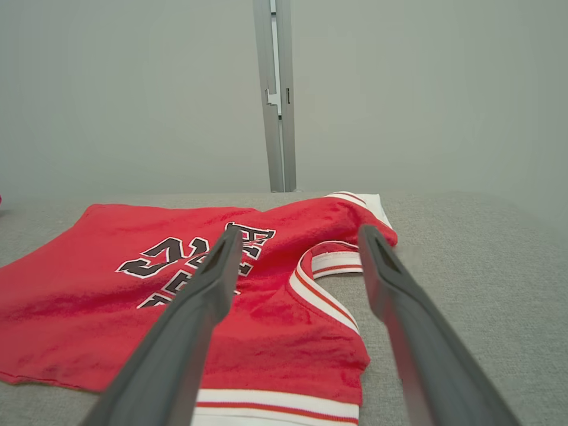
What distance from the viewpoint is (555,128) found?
26.21 inches

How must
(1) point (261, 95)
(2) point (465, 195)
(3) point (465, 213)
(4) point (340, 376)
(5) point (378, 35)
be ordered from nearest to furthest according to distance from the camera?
(4) point (340, 376) → (3) point (465, 213) → (2) point (465, 195) → (5) point (378, 35) → (1) point (261, 95)

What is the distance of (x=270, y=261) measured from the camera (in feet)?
0.961

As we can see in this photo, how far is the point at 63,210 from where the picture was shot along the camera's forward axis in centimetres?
47.4

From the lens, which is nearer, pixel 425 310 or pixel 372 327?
pixel 425 310

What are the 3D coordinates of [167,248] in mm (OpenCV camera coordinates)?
(-136, 41, 341)

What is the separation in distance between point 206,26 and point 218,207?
0.476 meters

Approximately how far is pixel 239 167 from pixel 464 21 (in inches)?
23.92

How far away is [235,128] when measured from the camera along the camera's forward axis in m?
0.746

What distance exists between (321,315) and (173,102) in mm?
693

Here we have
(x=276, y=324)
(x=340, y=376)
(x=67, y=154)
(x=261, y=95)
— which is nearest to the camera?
(x=340, y=376)

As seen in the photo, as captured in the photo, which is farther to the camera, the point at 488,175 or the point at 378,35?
the point at 488,175

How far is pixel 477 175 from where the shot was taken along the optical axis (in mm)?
740

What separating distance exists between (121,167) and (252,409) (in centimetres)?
82.0

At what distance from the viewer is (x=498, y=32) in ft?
1.944

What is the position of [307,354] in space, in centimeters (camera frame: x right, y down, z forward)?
(1.7, 10.1, 20.7)

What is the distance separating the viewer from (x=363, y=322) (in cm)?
25.0

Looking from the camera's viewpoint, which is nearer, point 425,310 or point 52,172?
point 425,310

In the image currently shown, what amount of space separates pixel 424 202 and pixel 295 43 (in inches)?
18.02

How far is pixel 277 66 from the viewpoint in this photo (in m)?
0.674

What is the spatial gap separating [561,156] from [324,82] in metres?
0.621

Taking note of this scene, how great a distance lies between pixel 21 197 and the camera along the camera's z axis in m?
0.912

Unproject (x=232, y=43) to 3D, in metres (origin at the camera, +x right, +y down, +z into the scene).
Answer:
(-0.117, -0.385, 0.656)
